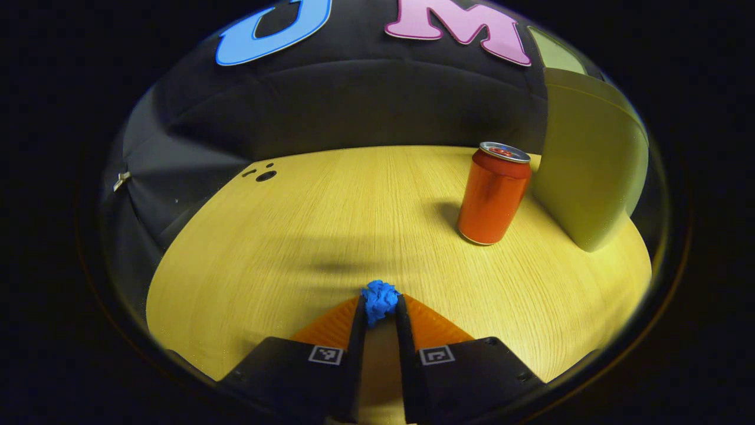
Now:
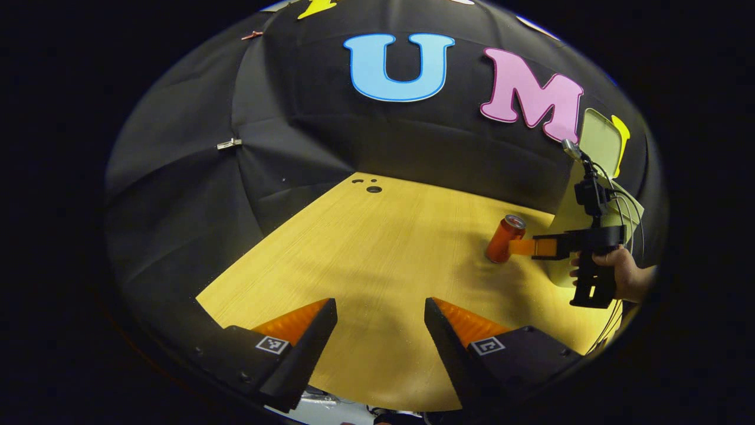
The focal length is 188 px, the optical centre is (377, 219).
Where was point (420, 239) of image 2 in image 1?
[328, 236]
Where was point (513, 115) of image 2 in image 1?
[435, 32]
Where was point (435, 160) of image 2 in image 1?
[337, 111]
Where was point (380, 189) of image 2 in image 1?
[274, 173]
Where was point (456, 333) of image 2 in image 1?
on the gripper
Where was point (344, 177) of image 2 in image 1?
[236, 173]
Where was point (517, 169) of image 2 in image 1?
[462, 97]
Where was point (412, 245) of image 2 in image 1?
[312, 253]
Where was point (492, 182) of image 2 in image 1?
[431, 122]
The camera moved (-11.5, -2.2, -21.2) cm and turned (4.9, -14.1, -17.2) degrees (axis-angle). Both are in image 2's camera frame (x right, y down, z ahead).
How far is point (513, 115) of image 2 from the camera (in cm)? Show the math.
Match in image 1: (435, 32)
Lens distortion: too large to triangulate
Depth by eye ~ 36.7 cm
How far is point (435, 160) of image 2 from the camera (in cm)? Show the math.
Match in image 1: (337, 111)
Lens distortion: too large to triangulate
Depth by eye ~ 59.8 cm
